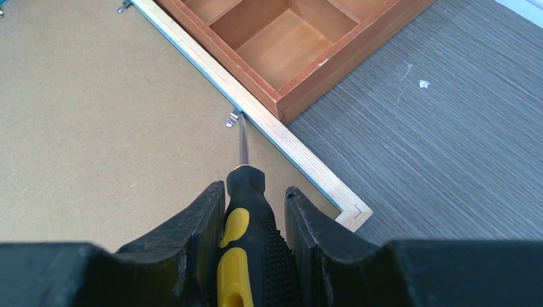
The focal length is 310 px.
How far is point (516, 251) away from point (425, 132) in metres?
0.233

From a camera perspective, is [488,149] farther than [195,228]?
Yes

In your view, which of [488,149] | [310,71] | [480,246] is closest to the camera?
[480,246]

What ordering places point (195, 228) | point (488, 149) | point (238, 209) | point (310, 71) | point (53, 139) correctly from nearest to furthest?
point (195, 228)
point (238, 209)
point (310, 71)
point (488, 149)
point (53, 139)

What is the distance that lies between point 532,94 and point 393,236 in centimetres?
16.2

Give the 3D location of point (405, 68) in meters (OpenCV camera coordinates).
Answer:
(0.113, -0.072, 0.264)

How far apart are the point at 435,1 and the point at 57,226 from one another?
0.379 meters

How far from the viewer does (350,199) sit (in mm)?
216

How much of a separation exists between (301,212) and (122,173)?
19.3cm

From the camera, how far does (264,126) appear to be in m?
0.240

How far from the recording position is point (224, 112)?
258 mm

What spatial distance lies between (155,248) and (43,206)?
23.5 cm

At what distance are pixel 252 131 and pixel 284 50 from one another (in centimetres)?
8.4

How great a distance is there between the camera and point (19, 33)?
12.12 inches

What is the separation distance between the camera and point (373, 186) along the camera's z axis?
23.6 cm

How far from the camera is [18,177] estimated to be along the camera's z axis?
0.838ft

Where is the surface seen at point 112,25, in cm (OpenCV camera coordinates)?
(-15.7, -12.6, 29.8)

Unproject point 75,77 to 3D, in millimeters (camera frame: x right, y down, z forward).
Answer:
(-185, -71, 282)

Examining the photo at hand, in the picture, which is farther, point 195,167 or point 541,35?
point 541,35

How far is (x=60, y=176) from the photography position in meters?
0.252

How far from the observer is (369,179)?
237 millimetres

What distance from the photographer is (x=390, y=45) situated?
272 mm

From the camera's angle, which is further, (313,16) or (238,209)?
(313,16)
